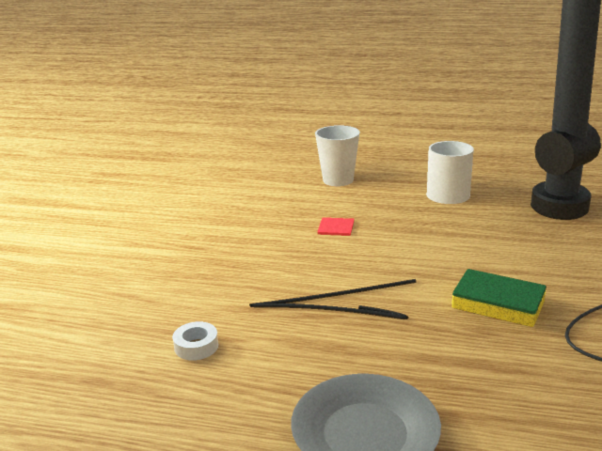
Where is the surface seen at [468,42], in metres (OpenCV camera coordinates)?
(0.576, -0.627, 2.373)

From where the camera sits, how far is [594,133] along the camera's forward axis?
1.121m

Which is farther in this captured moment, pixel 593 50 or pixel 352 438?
pixel 593 50

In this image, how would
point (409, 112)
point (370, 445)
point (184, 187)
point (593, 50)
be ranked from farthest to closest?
1. point (409, 112)
2. point (184, 187)
3. point (593, 50)
4. point (370, 445)

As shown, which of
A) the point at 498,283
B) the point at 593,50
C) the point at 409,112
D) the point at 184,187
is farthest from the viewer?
the point at 409,112

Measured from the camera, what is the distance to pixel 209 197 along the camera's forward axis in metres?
1.286

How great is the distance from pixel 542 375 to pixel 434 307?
0.177 m

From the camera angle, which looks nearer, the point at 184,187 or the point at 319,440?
the point at 319,440

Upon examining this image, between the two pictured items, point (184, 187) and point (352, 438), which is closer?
point (352, 438)

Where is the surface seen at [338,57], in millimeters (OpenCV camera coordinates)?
(121, -546, 2251)

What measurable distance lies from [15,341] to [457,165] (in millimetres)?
746

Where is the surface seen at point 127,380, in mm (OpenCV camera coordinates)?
(-205, 183, 819)

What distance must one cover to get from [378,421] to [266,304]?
26.5cm

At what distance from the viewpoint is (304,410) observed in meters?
0.738

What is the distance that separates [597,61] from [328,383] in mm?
1696

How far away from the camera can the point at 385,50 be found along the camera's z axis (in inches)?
91.40

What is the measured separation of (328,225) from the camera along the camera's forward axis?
45.28 inches

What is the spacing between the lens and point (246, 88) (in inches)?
77.03

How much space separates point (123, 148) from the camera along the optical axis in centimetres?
154.6

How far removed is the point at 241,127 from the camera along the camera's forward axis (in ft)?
5.412

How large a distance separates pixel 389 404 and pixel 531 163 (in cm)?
78.7

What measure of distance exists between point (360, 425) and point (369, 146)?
0.863 m

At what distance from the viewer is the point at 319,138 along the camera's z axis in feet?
4.178
